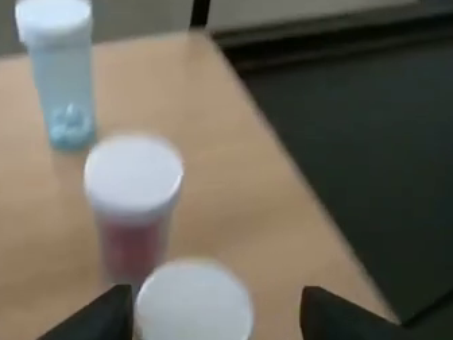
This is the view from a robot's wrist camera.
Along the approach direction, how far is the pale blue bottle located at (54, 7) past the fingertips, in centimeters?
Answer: roughly 7.5 cm
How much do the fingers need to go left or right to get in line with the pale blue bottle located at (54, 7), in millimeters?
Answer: left 55 mm
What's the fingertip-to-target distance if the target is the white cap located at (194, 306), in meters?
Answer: roughly 0.015 m
